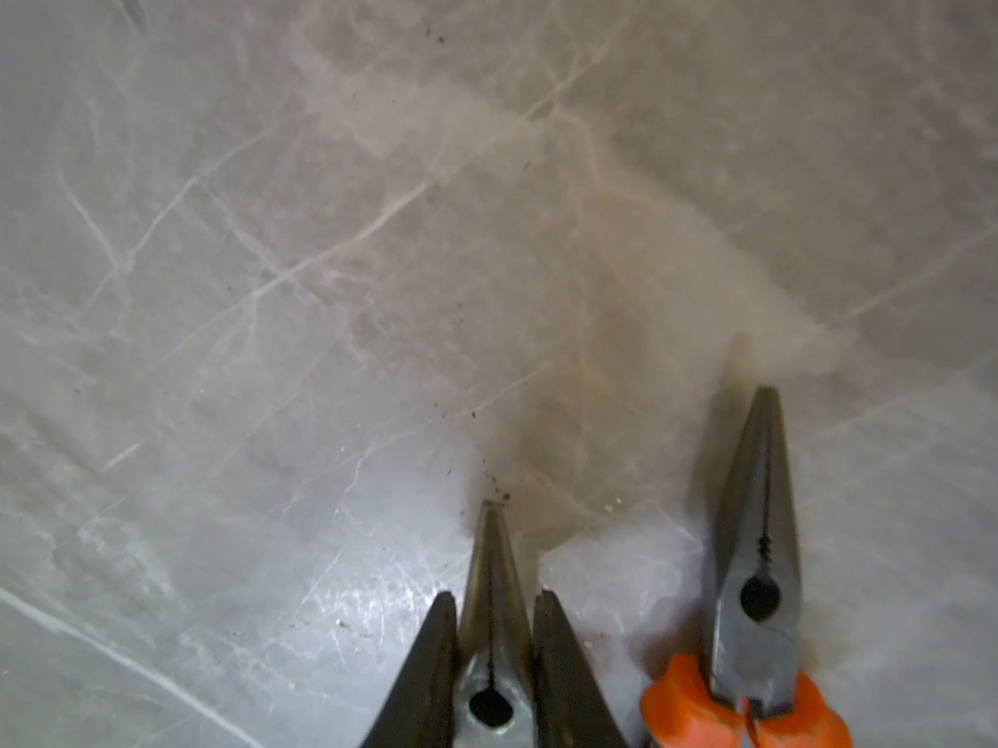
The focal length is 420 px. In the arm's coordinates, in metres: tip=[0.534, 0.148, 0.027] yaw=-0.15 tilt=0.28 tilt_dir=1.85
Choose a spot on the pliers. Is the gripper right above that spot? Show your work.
Pliers: at (722, 696)
Where the gripper would land: (487, 615)
Error right in the image ≈ 0.054 m
Error up in the image ≈ -0.019 m
Image right, in the arm's axes = (cos(yaw), sin(yaw)) = (cos(-0.15), sin(-0.15)) = (0.989, -0.149)
Image up, in the arm's axes = (-sin(yaw), cos(yaw)) = (0.149, 0.989)
Move = error right × image right + error up × image up = 0.054 × (0.989, -0.149) + (-0.019) × (0.149, 0.989) = (0.051, -0.027) m
Goal = tip + move = (0.534, 0.148) + (0.051, -0.027) = (0.585, 0.121) m
Length of the move = √(0.051² + (-0.027)²) = 0.058 m
Lined up (within 0.02 m)? 0.058 ≥ 0.02, so no
